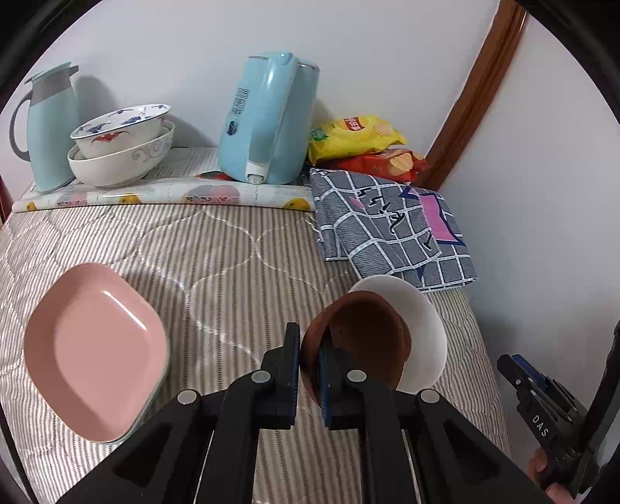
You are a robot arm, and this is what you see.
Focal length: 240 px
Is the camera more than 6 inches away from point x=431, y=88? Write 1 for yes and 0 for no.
1
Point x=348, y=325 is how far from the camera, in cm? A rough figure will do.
It's 13 centimetres away.
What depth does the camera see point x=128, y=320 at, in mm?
Approximately 170 millimetres.
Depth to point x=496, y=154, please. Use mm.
Its depth is about 350 millimetres.
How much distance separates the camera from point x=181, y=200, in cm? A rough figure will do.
Close to 28 centimetres.
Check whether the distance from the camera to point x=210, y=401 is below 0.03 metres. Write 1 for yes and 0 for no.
0
